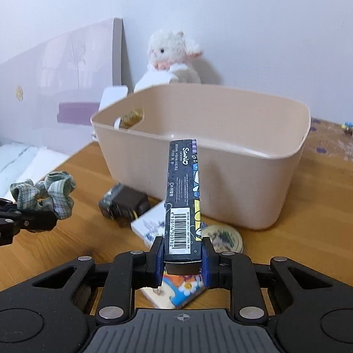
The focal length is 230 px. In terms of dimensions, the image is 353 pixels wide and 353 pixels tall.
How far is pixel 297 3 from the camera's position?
0.404 metres

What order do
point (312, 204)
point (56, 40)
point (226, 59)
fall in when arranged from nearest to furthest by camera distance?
point (312, 204), point (226, 59), point (56, 40)

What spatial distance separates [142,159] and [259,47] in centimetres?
46.8

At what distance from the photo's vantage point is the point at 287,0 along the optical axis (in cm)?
41.4

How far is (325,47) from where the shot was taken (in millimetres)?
436

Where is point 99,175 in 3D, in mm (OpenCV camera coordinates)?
(-143, -2, 428)

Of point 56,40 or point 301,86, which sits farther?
point 56,40

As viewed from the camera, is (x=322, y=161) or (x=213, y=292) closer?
(x=213, y=292)

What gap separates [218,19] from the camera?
53.4 cm

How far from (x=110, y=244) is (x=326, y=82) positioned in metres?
0.602

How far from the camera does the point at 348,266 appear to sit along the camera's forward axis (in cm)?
21.8

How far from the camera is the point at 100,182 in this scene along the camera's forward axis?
1.354 feet

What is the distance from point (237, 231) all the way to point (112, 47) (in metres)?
0.692

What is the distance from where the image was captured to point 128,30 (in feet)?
2.226

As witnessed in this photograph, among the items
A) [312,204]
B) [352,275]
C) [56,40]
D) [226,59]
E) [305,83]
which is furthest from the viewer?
[56,40]

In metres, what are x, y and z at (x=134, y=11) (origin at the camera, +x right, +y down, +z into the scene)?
(-0.137, -0.531, 0.623)

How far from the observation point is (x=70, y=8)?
71.1 cm

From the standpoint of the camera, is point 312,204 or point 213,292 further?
point 312,204

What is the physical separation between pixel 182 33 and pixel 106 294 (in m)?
0.633

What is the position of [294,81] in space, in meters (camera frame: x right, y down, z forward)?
(0.303, -0.252, 0.533)

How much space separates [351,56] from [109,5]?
0.756m

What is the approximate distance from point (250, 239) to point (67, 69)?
0.897 meters

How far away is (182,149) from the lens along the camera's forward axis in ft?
0.588
